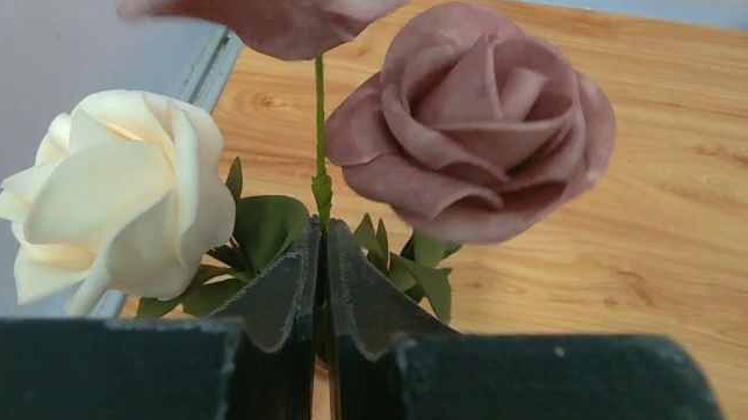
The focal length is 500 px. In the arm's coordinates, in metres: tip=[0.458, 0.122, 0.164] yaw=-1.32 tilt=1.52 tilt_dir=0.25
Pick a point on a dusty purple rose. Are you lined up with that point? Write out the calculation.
Dusty purple rose: pixel (473, 131)
Where the gripper would land if lowered straight down: (341, 364)
Gap right in the image ≈ 0.030 m
Gap up in the image ≈ -0.014 m (measured parallel to the ground, though from here the point appears above the landing spot)
Image right, in the arm's axes = (cos(yaw), sin(yaw)) = (cos(-1.32), sin(-1.32)) = (0.248, -0.969)
Image up, in the arm's axes = (-sin(yaw), cos(yaw)) = (0.969, 0.248)
Move = gap right · image right + gap up · image up = 0.030 · (0.248, -0.969) + (-0.014) · (0.969, 0.248) = (-0.006, -0.033) m
Target = tip + move = (0.458, 0.122) + (-0.006, -0.033) = (0.452, 0.089) m
Length of the move = √((-0.006)² + (-0.033)²) = 0.034 m
Lined up (within 0.02 m)? 0.034 ≥ 0.02, so no
